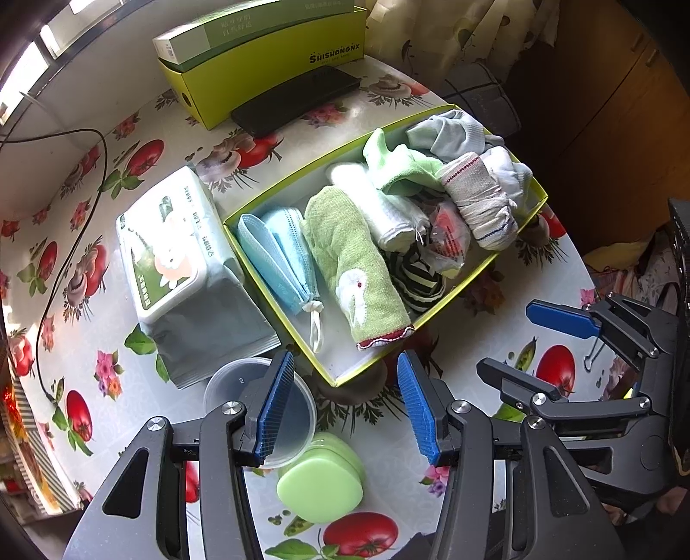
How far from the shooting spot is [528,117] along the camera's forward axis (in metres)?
0.54

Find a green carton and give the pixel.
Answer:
(268,56)

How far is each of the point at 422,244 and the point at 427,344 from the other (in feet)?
0.27

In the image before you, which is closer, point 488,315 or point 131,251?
point 131,251

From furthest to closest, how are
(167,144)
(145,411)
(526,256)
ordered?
(167,144) → (526,256) → (145,411)

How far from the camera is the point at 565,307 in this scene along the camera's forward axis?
0.14 meters

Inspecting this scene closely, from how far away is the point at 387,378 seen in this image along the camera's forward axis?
0.20m

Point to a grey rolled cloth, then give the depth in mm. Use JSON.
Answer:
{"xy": [479, 203], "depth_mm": 170}

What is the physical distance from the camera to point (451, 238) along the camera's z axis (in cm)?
18.4

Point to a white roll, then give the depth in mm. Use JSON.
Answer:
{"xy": [380, 207], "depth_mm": 179}

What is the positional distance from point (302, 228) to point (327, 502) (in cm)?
18.8

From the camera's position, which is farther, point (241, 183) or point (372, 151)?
point (241, 183)

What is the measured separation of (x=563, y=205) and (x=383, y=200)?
94.5 cm

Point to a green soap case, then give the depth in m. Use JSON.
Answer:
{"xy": [321, 478], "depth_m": 0.127}

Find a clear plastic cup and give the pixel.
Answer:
[300, 413]

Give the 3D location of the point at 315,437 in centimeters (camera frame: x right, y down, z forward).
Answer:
(-1.9, 10.3, 16.2)

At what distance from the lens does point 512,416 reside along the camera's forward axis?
189 millimetres

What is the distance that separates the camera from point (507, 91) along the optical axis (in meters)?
0.50

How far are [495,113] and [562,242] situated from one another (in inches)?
19.46

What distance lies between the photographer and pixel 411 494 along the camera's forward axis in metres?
0.17

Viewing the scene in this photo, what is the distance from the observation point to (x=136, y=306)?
0.466ft

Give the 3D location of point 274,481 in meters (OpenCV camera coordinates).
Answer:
(-0.059, 0.163, 0.176)

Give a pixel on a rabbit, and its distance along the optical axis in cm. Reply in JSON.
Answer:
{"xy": [352, 286], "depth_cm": 16.4}
